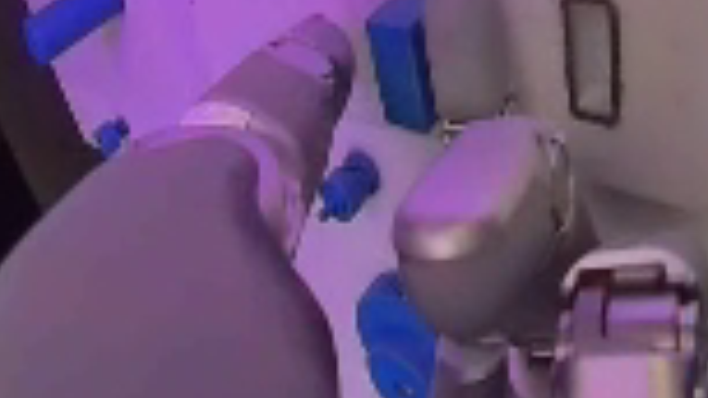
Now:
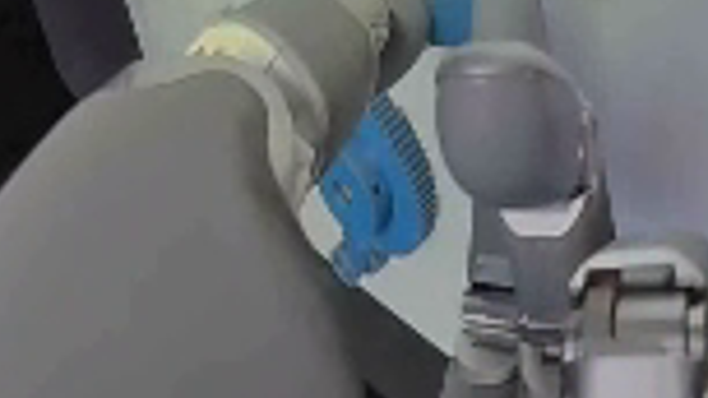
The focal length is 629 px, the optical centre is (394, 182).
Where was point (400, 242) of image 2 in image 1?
out of view
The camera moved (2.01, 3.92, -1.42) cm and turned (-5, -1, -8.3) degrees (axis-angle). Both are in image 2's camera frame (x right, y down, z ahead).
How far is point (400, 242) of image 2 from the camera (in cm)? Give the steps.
In image 1: out of view, so can't triangulate
Depth by eye ≈ 22.6 cm
